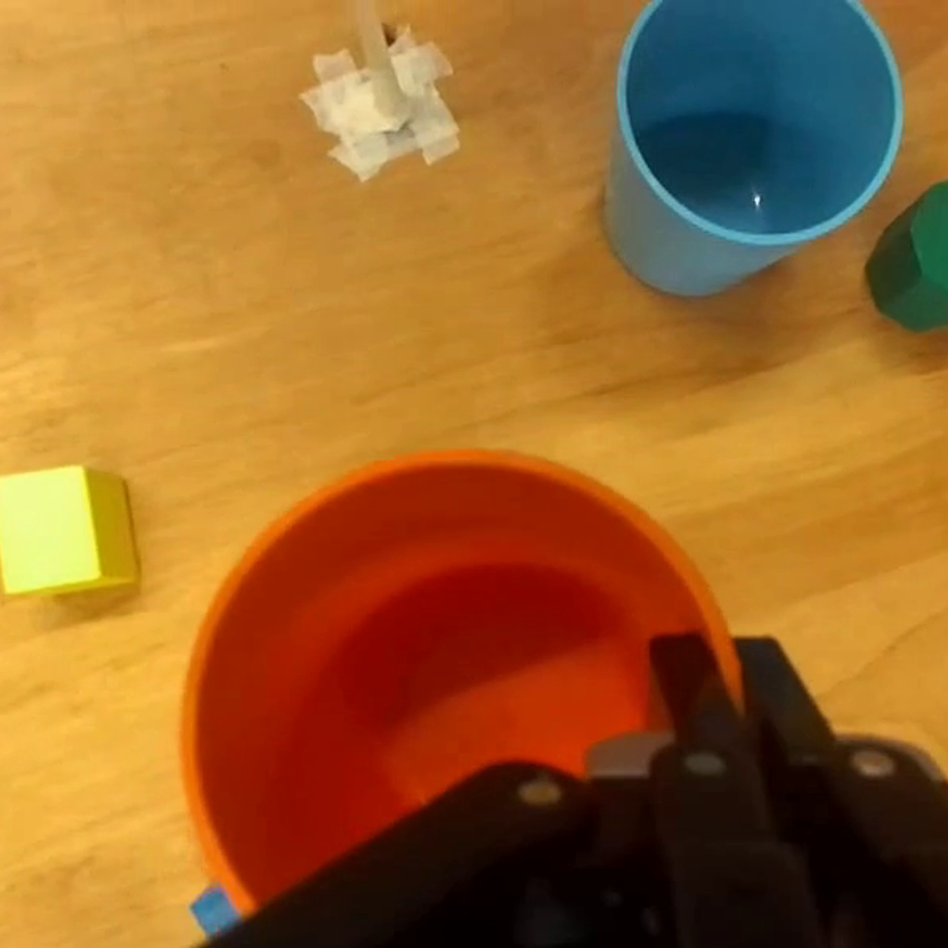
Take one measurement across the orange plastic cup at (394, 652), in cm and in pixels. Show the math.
Actual span ≈ 7.3 cm
Edge pixels: (183, 743), (669, 536)
Span in the image = √((669 − 183)² + (743 − 536)²) = 528 px
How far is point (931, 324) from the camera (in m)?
0.391
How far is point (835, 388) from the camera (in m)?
0.395
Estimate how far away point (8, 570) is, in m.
0.342
